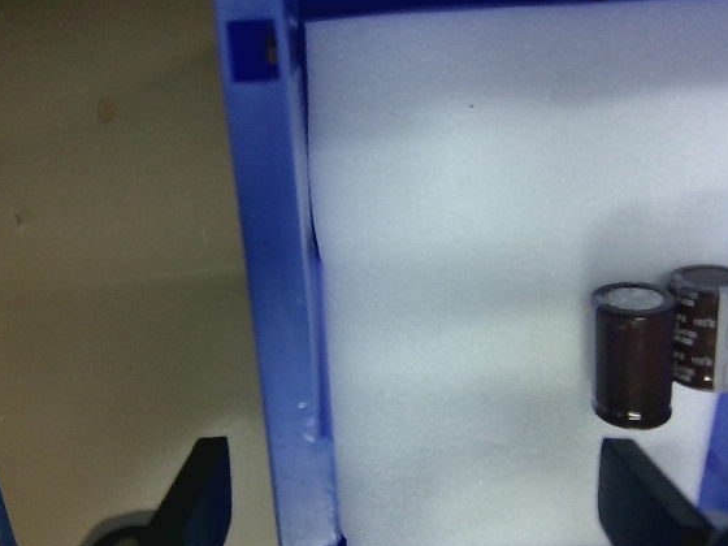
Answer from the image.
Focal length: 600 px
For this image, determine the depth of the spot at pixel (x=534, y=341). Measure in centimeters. It's about 26.6 cm away.
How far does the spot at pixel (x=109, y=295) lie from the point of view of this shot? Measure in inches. It's about 9.9 in away.
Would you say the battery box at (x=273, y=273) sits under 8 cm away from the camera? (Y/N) N
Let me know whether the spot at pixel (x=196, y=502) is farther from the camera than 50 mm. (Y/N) Y
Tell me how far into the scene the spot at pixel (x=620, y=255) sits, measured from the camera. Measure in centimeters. 25.6 cm, roughly.
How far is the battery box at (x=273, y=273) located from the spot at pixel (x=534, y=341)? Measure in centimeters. Close to 17.2 cm.
